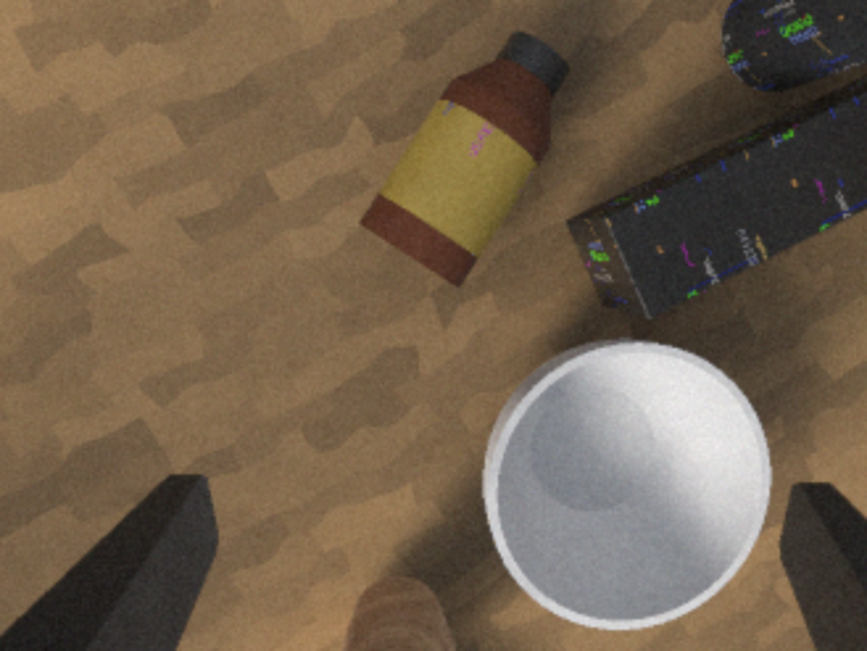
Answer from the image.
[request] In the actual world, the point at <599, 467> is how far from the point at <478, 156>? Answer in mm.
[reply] 166
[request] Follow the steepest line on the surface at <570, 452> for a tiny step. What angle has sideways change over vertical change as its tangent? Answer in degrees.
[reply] 90
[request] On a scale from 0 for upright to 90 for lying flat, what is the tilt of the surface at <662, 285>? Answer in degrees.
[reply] 90
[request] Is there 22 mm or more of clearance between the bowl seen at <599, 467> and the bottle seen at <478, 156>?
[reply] yes
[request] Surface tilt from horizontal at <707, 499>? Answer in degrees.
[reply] 67
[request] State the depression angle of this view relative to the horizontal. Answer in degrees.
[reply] 82
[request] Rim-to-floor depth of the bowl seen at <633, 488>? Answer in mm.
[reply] 59
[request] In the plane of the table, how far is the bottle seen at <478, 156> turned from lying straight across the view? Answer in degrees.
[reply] 57
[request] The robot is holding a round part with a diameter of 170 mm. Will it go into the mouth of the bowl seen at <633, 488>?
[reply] no
